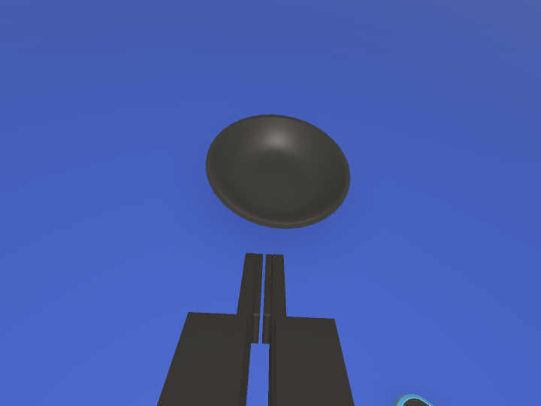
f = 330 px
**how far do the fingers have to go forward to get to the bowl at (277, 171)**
14.2 cm

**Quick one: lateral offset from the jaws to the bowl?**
right: 0.6 cm

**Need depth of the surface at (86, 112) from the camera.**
25.9 cm

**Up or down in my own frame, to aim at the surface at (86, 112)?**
up

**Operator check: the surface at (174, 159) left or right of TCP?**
left

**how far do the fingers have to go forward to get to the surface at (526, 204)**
15.1 cm

